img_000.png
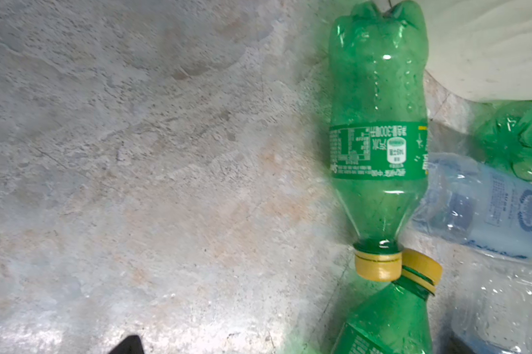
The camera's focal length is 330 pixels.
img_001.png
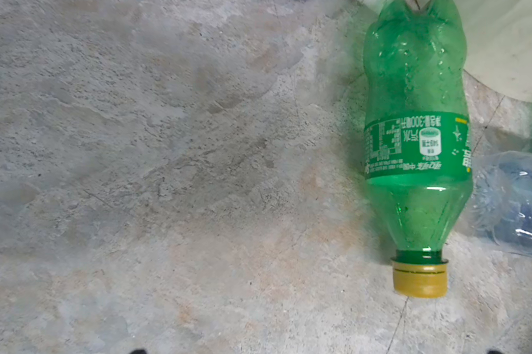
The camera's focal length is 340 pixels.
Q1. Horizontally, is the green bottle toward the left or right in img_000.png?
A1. right

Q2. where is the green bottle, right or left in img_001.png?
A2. right

